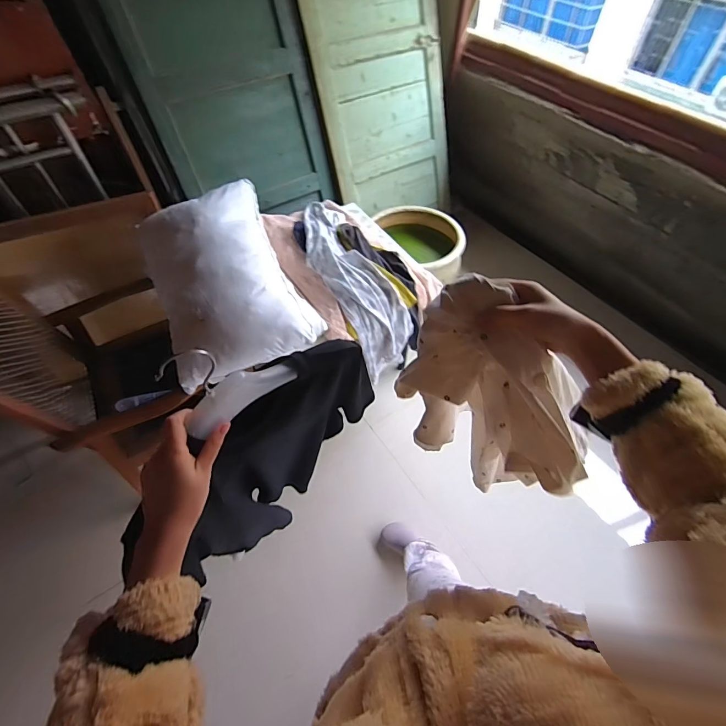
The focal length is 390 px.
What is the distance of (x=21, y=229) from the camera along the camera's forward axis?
1.387m

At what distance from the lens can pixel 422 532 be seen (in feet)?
5.020

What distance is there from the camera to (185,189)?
5.341 feet

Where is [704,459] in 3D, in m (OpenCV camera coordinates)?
(0.290, 0.082, 0.327)

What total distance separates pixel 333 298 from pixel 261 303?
0.909 ft

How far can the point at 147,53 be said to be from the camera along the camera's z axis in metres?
1.394

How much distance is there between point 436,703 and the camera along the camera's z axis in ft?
0.816

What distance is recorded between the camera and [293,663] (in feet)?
4.978

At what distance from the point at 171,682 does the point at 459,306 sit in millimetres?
459

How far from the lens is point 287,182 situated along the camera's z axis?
5.992 feet

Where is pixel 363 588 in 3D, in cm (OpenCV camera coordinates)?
(0.1, 92.9, 158.6)

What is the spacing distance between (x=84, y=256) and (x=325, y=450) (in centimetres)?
125.0

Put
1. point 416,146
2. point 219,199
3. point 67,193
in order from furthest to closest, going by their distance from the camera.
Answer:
point 416,146 > point 67,193 > point 219,199

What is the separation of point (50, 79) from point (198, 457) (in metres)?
1.603

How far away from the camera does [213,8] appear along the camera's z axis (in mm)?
1462

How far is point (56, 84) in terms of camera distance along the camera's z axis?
1290mm

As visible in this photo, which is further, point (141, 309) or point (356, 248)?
point (141, 309)

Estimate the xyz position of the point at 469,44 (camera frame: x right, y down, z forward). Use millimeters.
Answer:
(563, -1677, 2028)

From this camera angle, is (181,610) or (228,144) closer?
(181,610)

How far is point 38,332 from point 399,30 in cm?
199.8

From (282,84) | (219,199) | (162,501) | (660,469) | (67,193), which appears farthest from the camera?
(282,84)

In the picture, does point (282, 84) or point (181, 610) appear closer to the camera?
point (181, 610)

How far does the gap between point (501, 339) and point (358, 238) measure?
1.054 m
